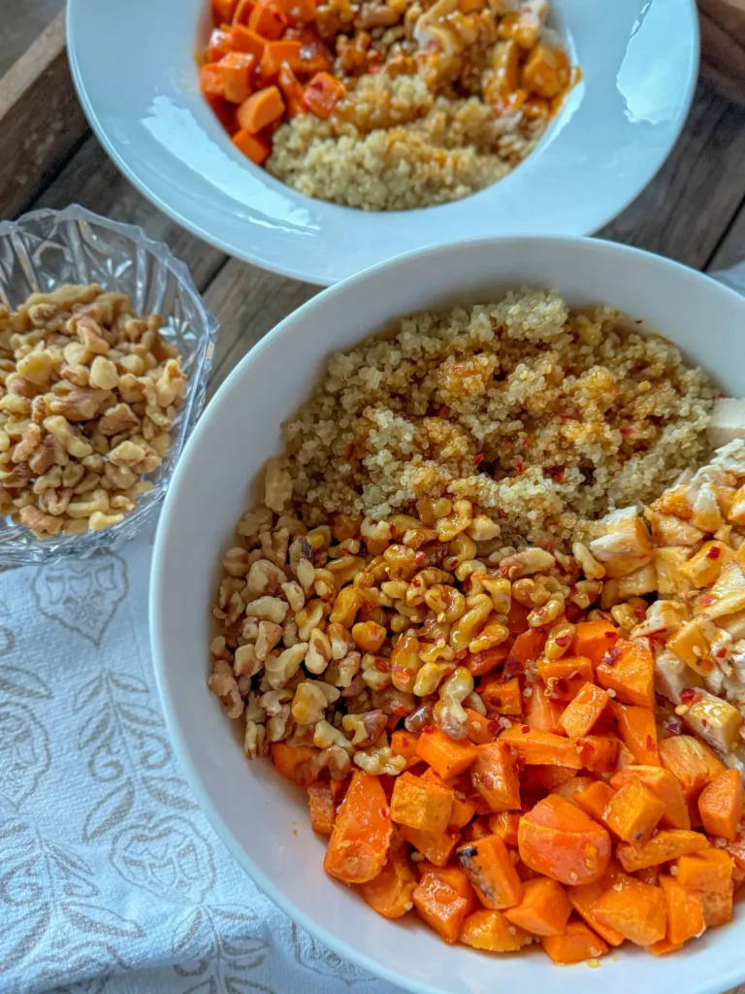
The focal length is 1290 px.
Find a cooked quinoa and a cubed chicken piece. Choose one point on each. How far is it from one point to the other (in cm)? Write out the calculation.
Cooked quinoa: pixel (500, 417), depth ~ 39.6 cm
Cubed chicken piece: pixel (623, 543), depth ~ 38.4 cm
Gap in the image plane ~ 5.2 cm
Depth gap = 39.6 - 38.4 = 1.2 cm
Distance = sqrt(gap in the image plane**2 + depth gap**2) = sqrt(5.2**2 + 1.2**2) = 5.3 cm
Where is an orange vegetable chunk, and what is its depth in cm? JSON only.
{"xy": [360, 832], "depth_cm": 36.5}
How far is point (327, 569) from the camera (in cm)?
39.1
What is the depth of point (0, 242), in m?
0.454
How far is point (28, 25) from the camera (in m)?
0.488
